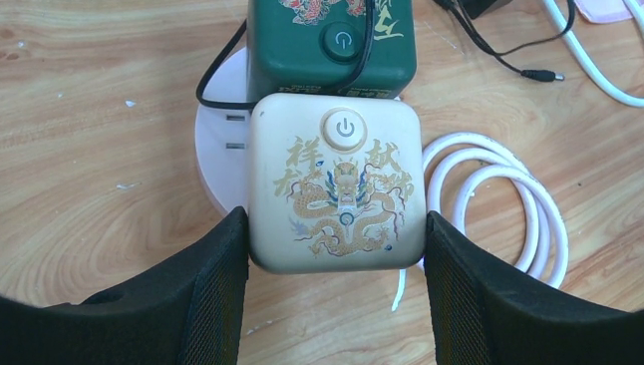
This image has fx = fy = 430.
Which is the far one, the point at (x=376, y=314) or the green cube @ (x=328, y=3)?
The point at (x=376, y=314) is further away.

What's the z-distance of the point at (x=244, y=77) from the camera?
Approximately 213mm.

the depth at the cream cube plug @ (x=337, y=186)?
Maybe 132mm.

